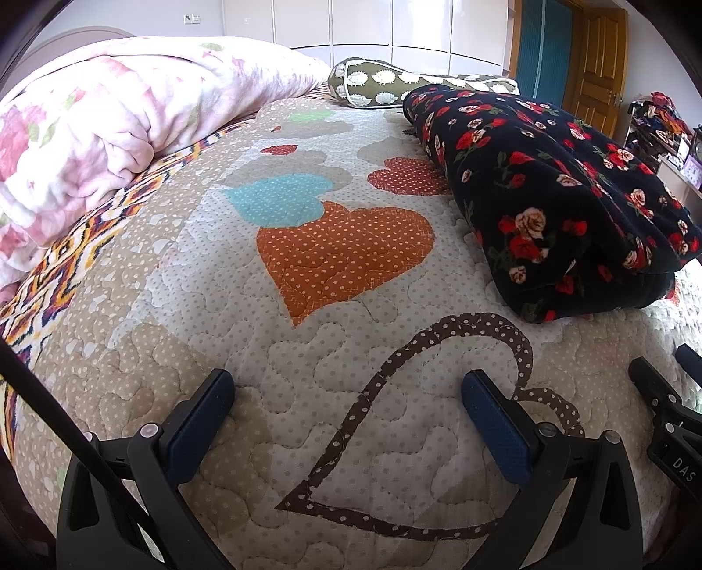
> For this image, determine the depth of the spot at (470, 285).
~14.7 cm
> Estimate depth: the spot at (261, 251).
~16.5 cm
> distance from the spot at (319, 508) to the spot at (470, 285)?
~13.8 cm
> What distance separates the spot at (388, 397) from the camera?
~10.8 cm
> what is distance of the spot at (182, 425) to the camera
~6.8 cm
